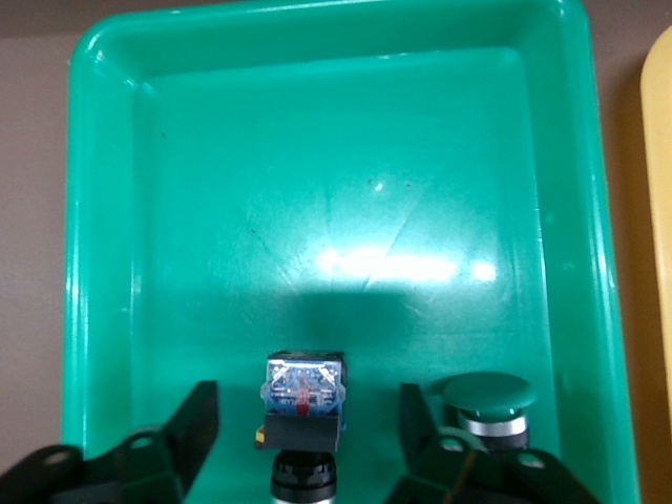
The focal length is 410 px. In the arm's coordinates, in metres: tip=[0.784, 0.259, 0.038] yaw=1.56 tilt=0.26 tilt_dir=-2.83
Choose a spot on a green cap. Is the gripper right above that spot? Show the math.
Green cap: at (489, 405)
Going straight down, the gripper lands at: (316, 393)
Gap right in the image ~ 0.075 m
Gap up in the image ~ -0.005 m
Image right, in the arm's axes = (cos(yaw), sin(yaw)) = (cos(1.56), sin(1.56)) = (0.011, 1.000)
Image up, in the arm's axes = (-sin(yaw), cos(yaw)) = (-1.000, 0.011)
Move = gap right * image right + gap up * image up = 0.075 * (0.011, 1.000) + (-0.005) * (-1.000, 0.011) = (0.006, 0.075) m
Target = tip + move = (0.784, 0.259) + (0.006, 0.075) = (0.790, 0.334) m
Distance to move = sqrt(0.006**2 + 0.075**2) = 0.075 m
Lined up (within 0.02 m)? 0.075 >= 0.02, so no
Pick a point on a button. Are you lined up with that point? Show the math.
Button: at (303, 399)
Going straight down, the gripper lands at: (316, 393)
Gap right in the image ~ -0.005 m
Gap up in the image ~ -0.003 m
Image right, in the arm's axes = (cos(yaw), sin(yaw)) = (cos(1.56), sin(1.56)) = (0.011, 1.000)
Image up, in the arm's axes = (-sin(yaw), cos(yaw)) = (-1.000, 0.011)
Move = gap right * image right + gap up * image up = -0.005 * (0.011, 1.000) + (-0.003) * (-1.000, 0.011) = (0.003, -0.005) m
Target = tip + move = (0.784, 0.259) + (0.003, -0.005) = (0.787, 0.254) m
Distance to move = sqrt(0.003**2 + (-0.005)**2) = 0.006 m
Lined up (within 0.02 m)? 0.006 < 0.02, so yes
